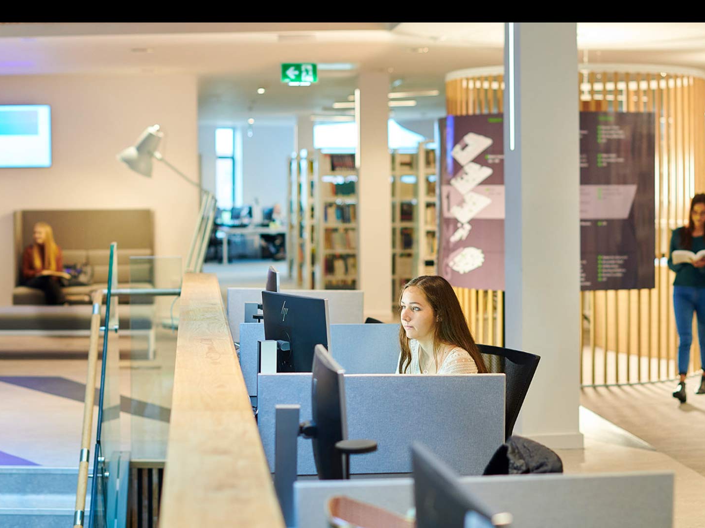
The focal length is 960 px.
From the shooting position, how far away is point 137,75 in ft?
37.8

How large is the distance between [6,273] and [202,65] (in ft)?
11.7

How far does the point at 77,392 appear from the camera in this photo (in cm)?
761

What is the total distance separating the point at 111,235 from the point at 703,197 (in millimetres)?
7103

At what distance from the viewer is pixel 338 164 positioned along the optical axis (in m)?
12.7

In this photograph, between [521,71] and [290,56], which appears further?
[290,56]

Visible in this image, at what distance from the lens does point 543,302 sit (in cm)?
542

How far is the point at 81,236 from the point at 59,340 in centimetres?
154

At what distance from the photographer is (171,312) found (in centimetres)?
597

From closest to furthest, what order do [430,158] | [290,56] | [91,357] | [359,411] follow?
[359,411]
[91,357]
[290,56]
[430,158]

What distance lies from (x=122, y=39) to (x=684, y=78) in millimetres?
4873

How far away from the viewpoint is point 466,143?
6.98 meters

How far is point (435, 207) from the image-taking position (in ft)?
38.8

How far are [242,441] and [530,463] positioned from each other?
0.71 metres

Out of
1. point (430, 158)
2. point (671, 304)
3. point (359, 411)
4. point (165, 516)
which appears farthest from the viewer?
point (430, 158)

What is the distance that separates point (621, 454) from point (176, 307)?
2775 millimetres

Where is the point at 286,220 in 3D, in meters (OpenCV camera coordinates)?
(-1.39, -0.92, 20.02)

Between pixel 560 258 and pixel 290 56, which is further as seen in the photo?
pixel 290 56

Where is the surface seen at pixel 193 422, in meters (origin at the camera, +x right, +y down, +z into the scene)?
(-0.35, 0.35, 2.08)

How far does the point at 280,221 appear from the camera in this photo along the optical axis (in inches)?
796

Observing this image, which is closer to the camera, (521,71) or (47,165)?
(521,71)

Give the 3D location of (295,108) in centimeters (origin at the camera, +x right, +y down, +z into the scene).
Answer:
(-99, -270, 1654)

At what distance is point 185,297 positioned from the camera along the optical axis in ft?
15.7
